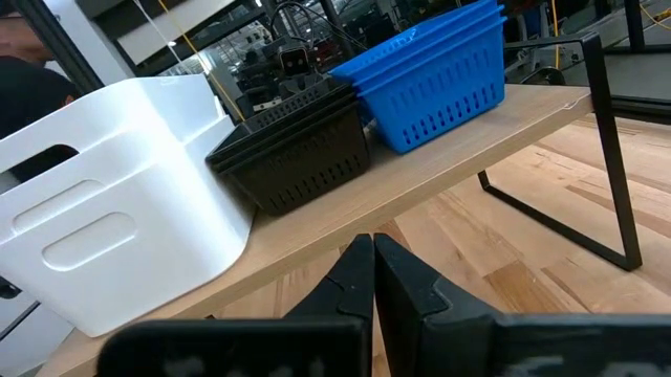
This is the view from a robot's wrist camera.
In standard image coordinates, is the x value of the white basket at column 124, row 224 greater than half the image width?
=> no
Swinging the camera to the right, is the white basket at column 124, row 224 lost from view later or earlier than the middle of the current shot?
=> earlier
